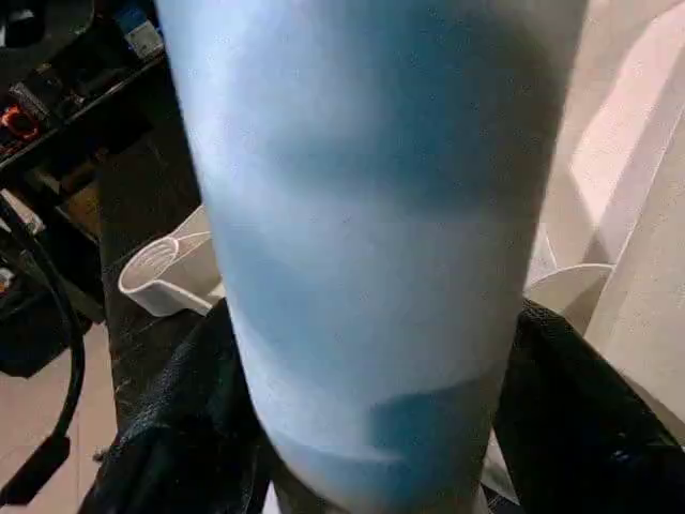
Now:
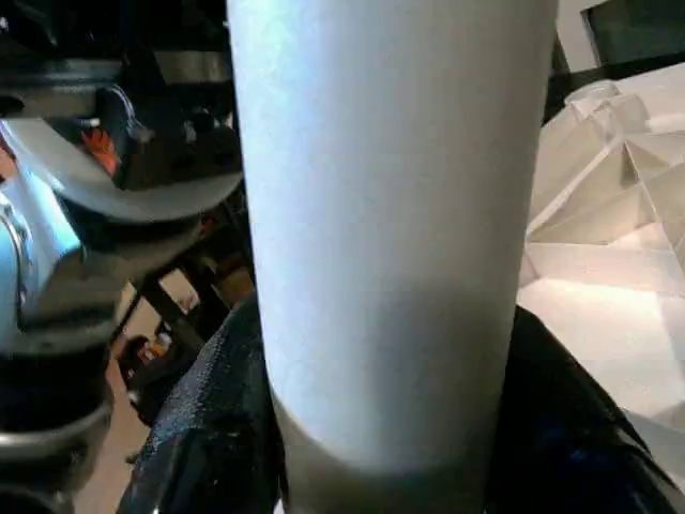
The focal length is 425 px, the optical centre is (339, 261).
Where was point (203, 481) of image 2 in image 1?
on the gripper
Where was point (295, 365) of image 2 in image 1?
moved
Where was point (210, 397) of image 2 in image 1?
on the gripper
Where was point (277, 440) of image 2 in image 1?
on the gripper
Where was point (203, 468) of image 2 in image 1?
on the gripper
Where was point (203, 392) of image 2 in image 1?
on the gripper
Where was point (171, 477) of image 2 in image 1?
on the gripper
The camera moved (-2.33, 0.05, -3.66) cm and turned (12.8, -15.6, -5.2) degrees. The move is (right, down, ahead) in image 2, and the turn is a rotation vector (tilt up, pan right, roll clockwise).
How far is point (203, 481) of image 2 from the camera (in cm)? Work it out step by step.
Same point in image 1: it moves with the camera, so can't triangulate
Estimated depth ≈ 5.4 cm
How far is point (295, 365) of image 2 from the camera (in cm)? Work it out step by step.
Same point in image 1: it moved, so can't triangulate
Estimated depth ≈ 6.2 cm
